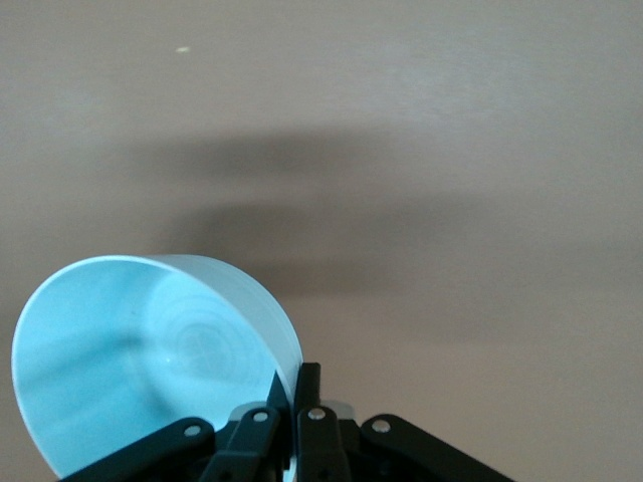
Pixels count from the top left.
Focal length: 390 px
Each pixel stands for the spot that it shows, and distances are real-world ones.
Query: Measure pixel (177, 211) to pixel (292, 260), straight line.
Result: Close to 9.8 centimeters.
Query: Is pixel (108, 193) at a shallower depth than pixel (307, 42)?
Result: no
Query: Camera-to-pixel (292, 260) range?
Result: 30.9 centimeters from the camera.
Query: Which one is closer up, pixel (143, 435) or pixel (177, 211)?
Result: Pixel (143, 435) is in front.
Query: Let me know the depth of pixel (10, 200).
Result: I'd say 31.2 centimeters.
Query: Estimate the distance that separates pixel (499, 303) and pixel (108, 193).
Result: 32.1 centimeters
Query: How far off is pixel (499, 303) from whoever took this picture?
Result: That's 30.5 centimeters.
